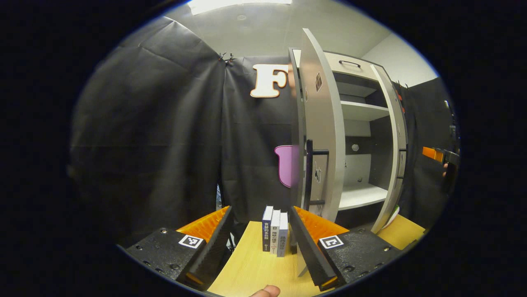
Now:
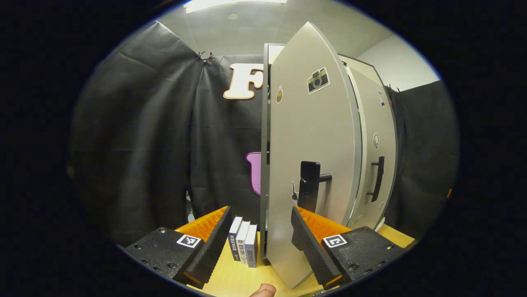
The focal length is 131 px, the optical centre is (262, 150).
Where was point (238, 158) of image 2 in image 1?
[266, 152]
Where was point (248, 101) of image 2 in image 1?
[273, 99]
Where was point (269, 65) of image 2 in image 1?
[297, 68]
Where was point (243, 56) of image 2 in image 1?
[262, 57]
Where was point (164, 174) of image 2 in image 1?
[199, 168]
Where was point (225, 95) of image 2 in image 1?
[252, 94]
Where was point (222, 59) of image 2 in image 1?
[243, 60]
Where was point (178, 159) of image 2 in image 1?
[211, 154]
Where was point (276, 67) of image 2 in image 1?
[305, 70]
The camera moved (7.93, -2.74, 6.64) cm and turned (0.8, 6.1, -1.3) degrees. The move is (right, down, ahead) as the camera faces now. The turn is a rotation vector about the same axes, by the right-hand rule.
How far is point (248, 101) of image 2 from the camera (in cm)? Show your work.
Same point in image 1: (273, 99)
Lens distortion: too large to triangulate
Estimated depth ≈ 71.7 cm
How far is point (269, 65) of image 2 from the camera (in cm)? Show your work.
Same point in image 1: (297, 68)
Lens distortion: too large to triangulate
Estimated depth ≈ 36.4 cm
